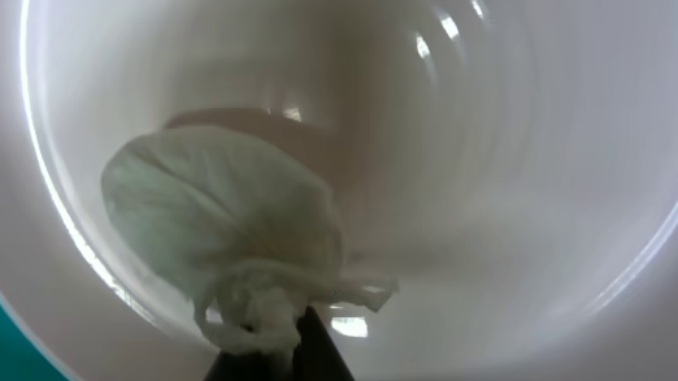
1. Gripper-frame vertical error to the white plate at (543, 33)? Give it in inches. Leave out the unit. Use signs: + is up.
2.4
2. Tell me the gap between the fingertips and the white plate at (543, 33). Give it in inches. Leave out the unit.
3.4
